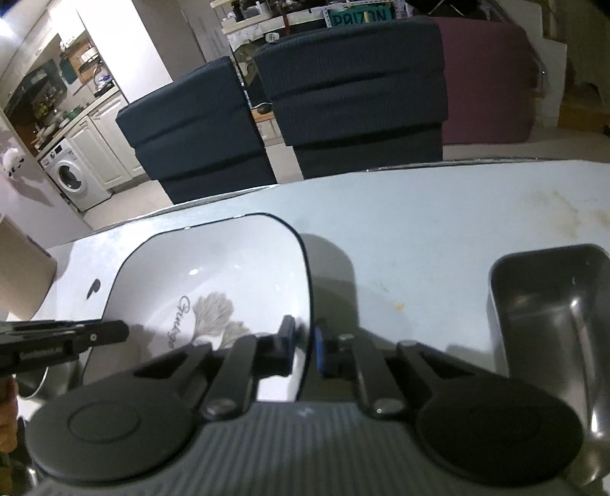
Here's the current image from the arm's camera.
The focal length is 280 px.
[request] From where this photo was taken, how far away is point (467, 208) in inches?
[reply] 9.2
[request] What's the depth of point (285, 90) in this frame in inches?
[reply] 21.3
[request] Estimate the distance between the camera and point (299, 203). Answer in inches.
[reply] 11.7
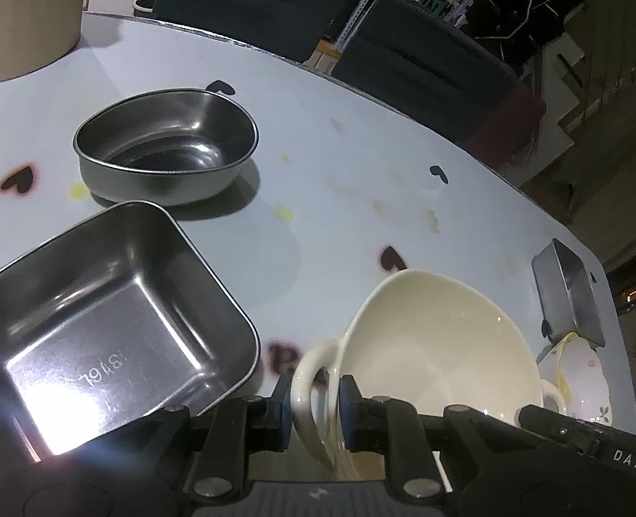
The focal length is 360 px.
[request] From where this photo was taken, how far away is point (296, 106) in inches?
[reply] 13.4
[request] What's the depth of point (152, 330) in this frame in inches?
[reply] 6.9
[request] Estimate the distance between the camera and point (413, 166). Answer in inches.
[reply] 14.8
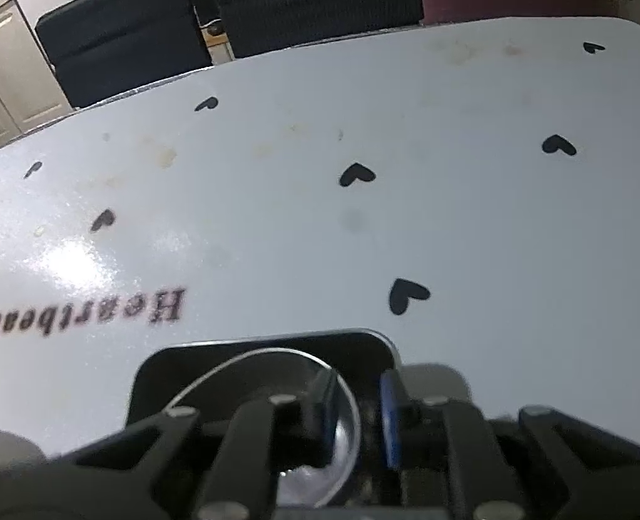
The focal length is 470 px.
[request] From where this photo was taken, how far away is point (136, 206) in inches?
[reply] 15.8
[request] What's the depth of point (171, 218) in this frame in inches?
[reply] 14.9
[request] Estimate the distance between the camera and point (525, 128). Answer in inches.
[reply] 13.5
